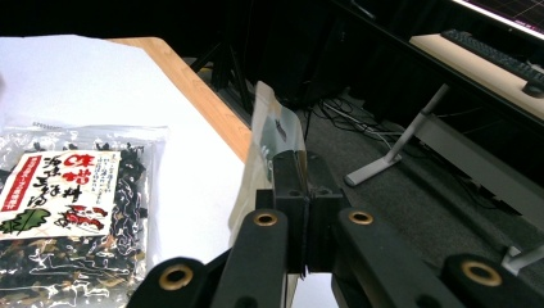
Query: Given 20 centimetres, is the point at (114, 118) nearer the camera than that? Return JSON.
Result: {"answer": false}
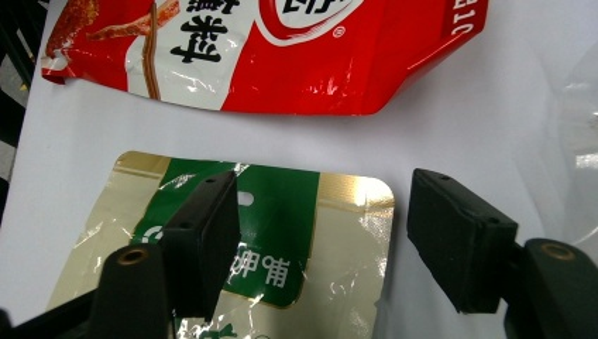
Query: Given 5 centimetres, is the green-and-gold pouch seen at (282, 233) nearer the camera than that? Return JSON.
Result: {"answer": false}
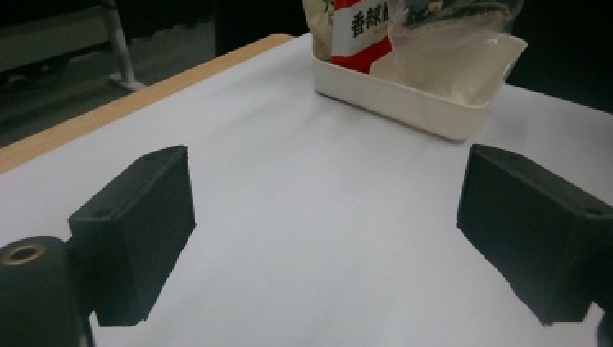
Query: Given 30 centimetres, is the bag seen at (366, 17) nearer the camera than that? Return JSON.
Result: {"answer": false}
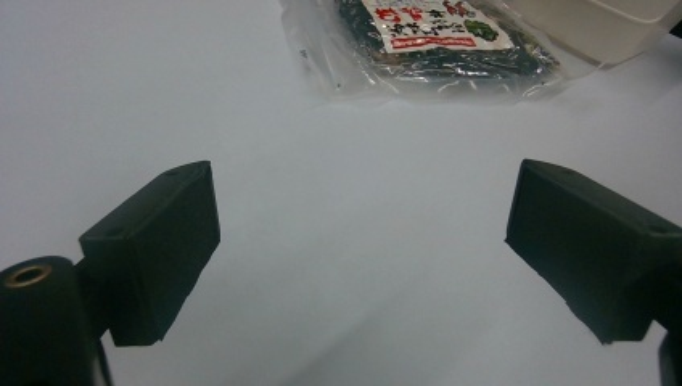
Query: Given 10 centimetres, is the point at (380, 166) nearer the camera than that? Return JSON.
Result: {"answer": false}
